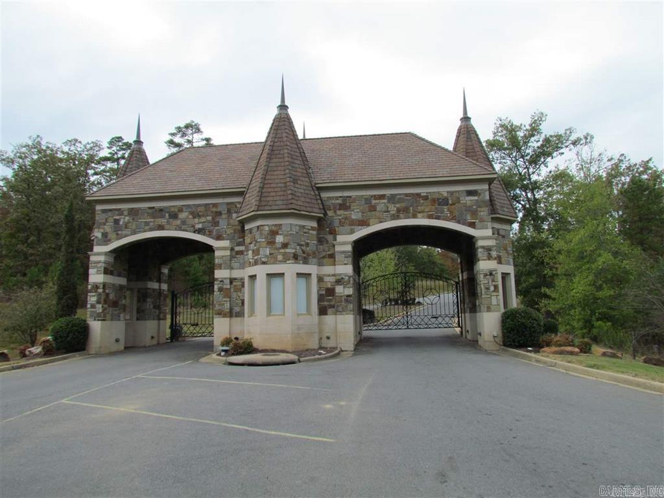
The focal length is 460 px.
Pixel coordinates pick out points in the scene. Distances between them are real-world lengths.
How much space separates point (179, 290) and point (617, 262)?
35.7m

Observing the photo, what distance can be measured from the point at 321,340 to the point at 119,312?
326 inches

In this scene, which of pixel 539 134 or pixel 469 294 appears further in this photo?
pixel 539 134

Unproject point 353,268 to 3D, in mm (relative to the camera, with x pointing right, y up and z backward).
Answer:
(755, -708, -16641)

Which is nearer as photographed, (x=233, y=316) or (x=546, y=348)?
(x=546, y=348)

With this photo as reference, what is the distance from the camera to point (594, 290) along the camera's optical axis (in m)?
19.2

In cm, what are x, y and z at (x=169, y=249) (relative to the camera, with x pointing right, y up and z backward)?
(-723, -4, -2069)

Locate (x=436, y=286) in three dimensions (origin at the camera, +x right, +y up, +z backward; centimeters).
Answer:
(1254, -449, -5597)

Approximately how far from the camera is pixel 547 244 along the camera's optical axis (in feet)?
95.0

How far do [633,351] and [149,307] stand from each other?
64.9 ft

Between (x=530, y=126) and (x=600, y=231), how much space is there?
16.1 metres

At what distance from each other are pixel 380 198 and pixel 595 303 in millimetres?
10819

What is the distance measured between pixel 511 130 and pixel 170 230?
26.5 meters

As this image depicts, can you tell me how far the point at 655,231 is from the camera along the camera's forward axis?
3250 cm

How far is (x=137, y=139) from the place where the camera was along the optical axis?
21.7 meters

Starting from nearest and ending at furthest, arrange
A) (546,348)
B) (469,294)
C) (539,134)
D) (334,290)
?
(546,348)
(334,290)
(469,294)
(539,134)

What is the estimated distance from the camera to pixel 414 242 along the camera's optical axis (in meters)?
20.9

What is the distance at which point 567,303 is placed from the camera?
20188 millimetres

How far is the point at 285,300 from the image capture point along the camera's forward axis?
48.3 ft

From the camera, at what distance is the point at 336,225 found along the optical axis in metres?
16.3

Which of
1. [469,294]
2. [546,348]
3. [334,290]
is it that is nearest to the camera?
[546,348]

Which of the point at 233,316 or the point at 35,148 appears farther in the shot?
the point at 35,148

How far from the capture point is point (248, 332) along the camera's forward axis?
50.1ft
